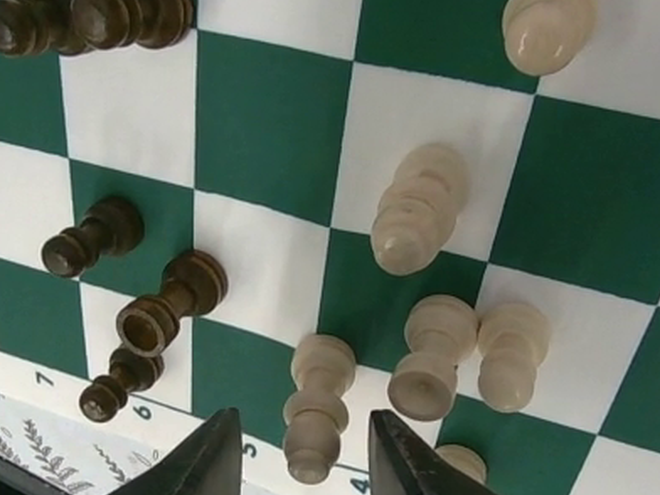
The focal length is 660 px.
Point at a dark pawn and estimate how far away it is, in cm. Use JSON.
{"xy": [111, 226], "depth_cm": 16.8}
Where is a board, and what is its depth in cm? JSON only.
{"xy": [655, 182], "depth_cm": 13.0}
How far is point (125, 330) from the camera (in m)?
0.156
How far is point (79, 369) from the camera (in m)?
0.213
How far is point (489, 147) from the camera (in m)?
0.136
